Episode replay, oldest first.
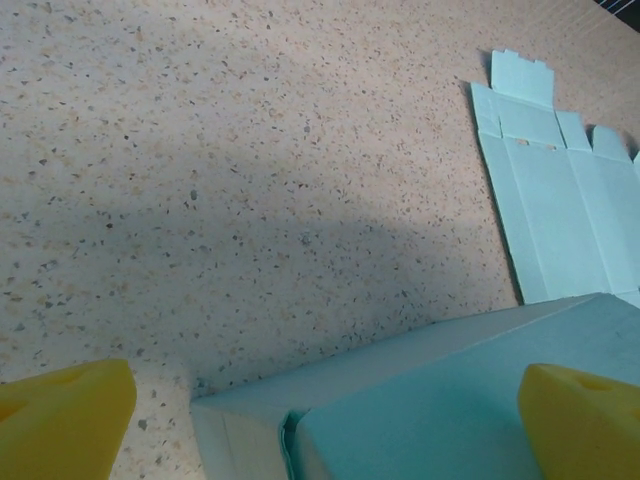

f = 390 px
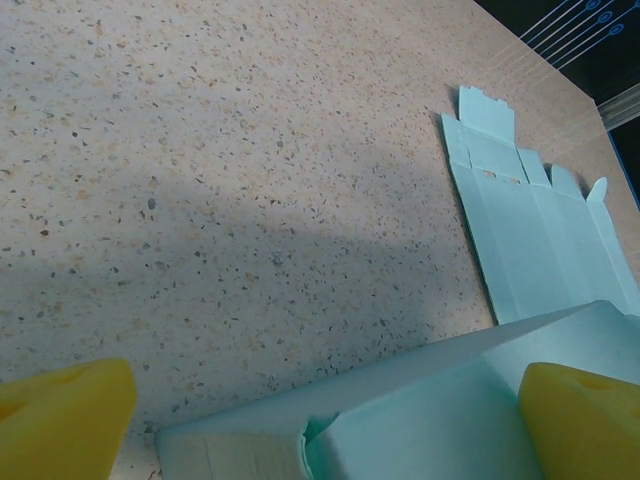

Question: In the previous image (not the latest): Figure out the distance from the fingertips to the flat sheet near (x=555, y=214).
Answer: around 33.4 centimeters

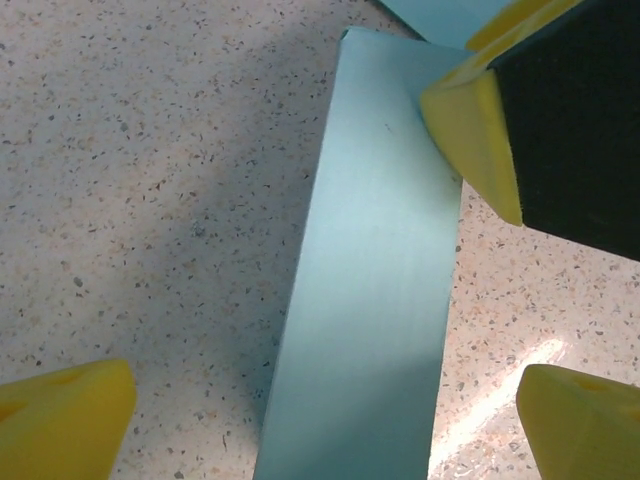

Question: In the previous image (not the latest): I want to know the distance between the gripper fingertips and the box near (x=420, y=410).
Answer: around 2.3 centimeters

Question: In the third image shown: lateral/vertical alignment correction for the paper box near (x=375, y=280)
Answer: 1.2 centimeters right / 1.9 centimeters up

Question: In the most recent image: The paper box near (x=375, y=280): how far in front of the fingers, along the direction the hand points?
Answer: around 1.6 centimeters

